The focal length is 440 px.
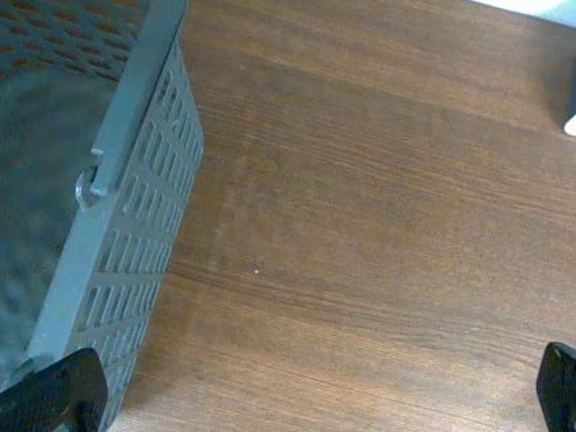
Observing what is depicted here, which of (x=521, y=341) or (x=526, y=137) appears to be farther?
(x=526, y=137)

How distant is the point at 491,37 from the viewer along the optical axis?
526mm

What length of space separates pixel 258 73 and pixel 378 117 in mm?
152

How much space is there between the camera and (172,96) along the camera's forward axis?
0.331m

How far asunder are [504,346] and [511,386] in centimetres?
4.3

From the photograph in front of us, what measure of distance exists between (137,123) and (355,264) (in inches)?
12.19

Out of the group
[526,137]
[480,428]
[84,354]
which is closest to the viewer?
[84,354]

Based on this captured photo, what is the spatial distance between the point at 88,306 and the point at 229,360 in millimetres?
237

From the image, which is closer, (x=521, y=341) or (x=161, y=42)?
(x=161, y=42)

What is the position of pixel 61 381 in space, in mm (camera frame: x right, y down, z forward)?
(-43, 31, 87)

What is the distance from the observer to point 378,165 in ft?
1.654

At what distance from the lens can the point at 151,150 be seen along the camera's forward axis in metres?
0.305

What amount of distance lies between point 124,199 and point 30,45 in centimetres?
30.8

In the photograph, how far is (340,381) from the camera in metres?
0.466

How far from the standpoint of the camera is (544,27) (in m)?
0.526

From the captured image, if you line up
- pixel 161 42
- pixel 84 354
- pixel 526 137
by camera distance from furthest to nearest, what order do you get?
pixel 526 137
pixel 161 42
pixel 84 354

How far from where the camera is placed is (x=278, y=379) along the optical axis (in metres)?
0.469

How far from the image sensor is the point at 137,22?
1.248ft

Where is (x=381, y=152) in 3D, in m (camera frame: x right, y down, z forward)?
(0.110, -0.074, 0.507)

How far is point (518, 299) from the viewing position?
0.473 m

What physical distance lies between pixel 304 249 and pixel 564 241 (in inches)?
11.88

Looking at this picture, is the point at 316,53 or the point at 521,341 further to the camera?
the point at 316,53

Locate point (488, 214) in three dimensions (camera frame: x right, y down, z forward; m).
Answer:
(0.232, -0.002, 0.490)
